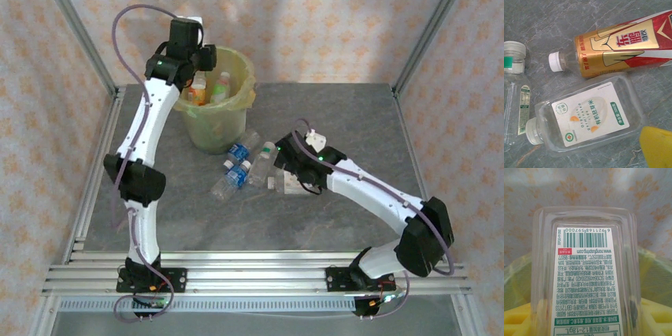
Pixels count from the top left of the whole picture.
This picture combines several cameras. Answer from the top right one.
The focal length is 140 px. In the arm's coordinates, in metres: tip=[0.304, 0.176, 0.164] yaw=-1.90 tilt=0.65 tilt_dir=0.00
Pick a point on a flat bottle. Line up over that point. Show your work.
Flat bottle: at (589, 118)
Going straight down, the gripper lands at: (587, 117)
Offset right in the picture ≈ 0.003 m
Offset up in the picture ≈ -0.002 m
Picture right, in the arm's axes = (cos(yaw), sin(yaw)) = (cos(-1.90), sin(-1.90)) = (-0.323, -0.946)
Picture up, in the arm's axes = (-sin(yaw), cos(yaw)) = (0.946, -0.323)
Move = offset right × picture right + offset up × picture up = 0.003 × (-0.323, -0.946) + (-0.002) × (0.946, -0.323) = (-0.003, -0.002) m
Goal = tip + move = (0.304, 0.176) + (-0.003, -0.002) = (0.301, 0.174) m
Distance to move = √((-0.003)² + (-0.002)²) = 0.004 m
Lined up before the move (within 0.02 m)? 0.004 < 0.02, so yes
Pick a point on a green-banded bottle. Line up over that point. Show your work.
Green-banded bottle: at (510, 95)
Going straight down, the gripper lands at: (587, 117)
Offset right in the picture ≈ -0.111 m
Offset up in the picture ≈ 0.030 m
Picture right, in the arm's axes = (cos(yaw), sin(yaw)) = (cos(-1.90), sin(-1.90)) = (-0.323, -0.946)
Picture up, in the arm's axes = (-sin(yaw), cos(yaw)) = (0.946, -0.323)
Move = offset right × picture right + offset up × picture up = -0.111 × (-0.323, -0.946) + 0.030 × (0.946, -0.323) = (0.064, 0.095) m
Goal = tip + move = (0.304, 0.176) + (0.064, 0.095) = (0.368, 0.271) m
Distance to move = √(0.064² + 0.095²) = 0.115 m
Lined up before the move (within 0.02 m)? 0.115 ≥ 0.02, so no
